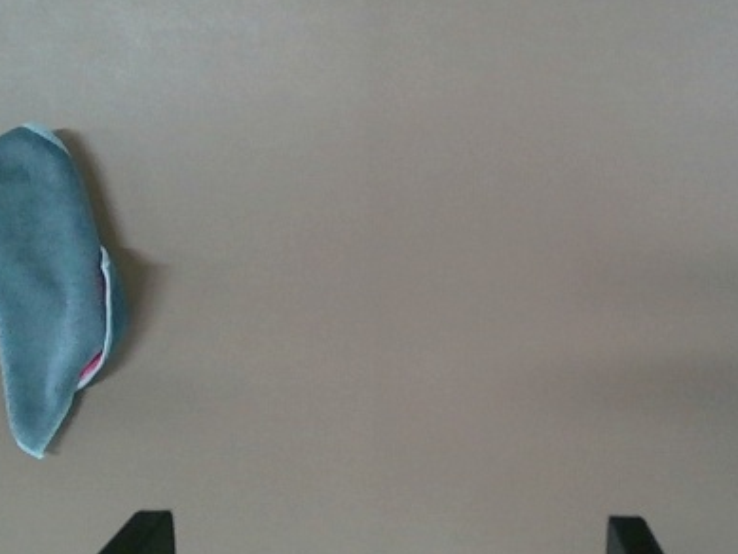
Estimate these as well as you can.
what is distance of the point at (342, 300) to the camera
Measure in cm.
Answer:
57.0 centimeters
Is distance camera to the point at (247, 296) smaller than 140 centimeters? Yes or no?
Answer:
yes
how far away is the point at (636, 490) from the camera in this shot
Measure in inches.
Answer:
22.5 inches
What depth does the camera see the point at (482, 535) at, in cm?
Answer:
59.6 centimeters
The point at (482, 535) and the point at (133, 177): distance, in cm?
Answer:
39.4 centimeters
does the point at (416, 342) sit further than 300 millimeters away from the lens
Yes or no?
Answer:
yes
